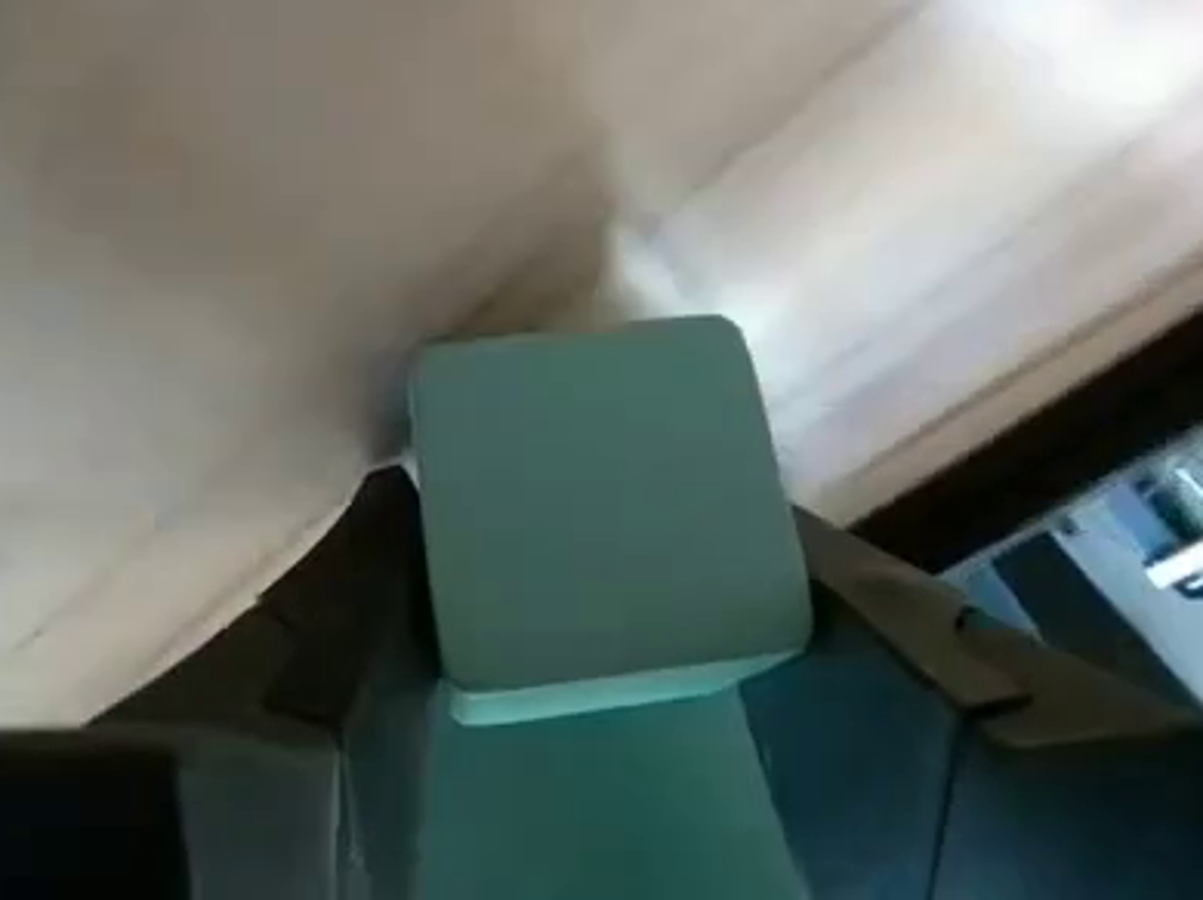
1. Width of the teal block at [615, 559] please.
0.030 m
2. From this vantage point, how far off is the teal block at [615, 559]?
0.083 m.
